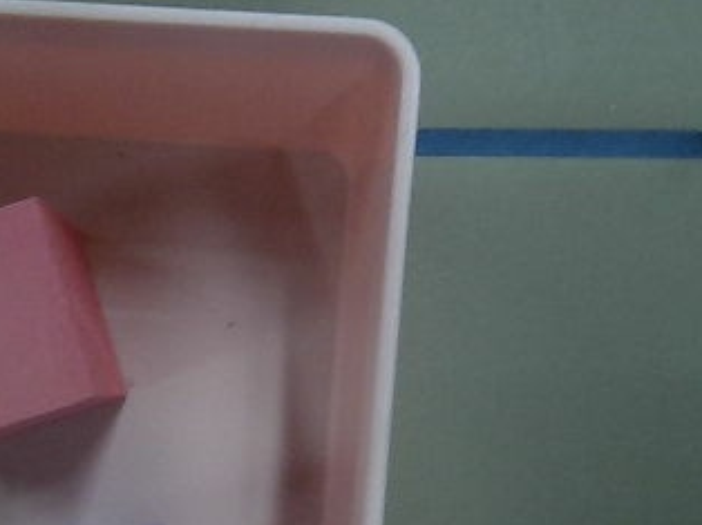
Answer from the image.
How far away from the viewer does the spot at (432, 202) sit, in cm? 37 centimeters
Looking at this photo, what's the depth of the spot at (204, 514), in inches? 14 inches
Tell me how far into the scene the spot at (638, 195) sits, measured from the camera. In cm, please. 37 centimeters
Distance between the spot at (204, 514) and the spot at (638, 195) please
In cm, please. 19 centimeters
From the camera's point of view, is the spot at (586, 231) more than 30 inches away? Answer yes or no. no
